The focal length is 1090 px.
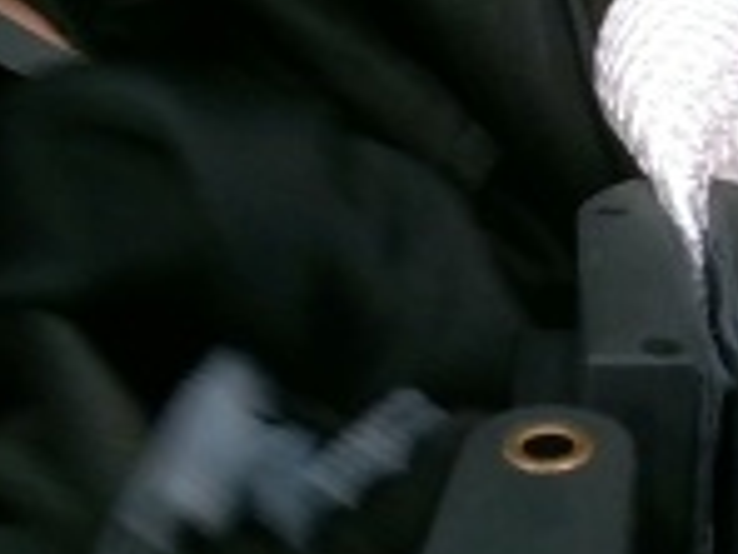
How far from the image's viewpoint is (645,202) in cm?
11.2

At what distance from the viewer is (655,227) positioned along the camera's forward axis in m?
0.102

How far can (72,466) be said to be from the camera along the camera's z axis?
0.469 ft

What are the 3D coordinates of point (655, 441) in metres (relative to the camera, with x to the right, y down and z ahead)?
(0.021, 0.012, 0.077)

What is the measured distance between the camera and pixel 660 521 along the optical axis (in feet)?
0.257

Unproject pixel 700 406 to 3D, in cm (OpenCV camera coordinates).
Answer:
(2.4, 0.9, 7.6)

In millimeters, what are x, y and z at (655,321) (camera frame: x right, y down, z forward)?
(22, 3, 81)

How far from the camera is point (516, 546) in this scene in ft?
0.203

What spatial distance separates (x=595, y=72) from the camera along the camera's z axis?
0.520 feet

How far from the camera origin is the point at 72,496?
14.3 centimetres

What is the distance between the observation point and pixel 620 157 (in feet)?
0.514

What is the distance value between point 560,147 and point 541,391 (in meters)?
0.075

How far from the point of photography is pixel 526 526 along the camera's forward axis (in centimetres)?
6.3
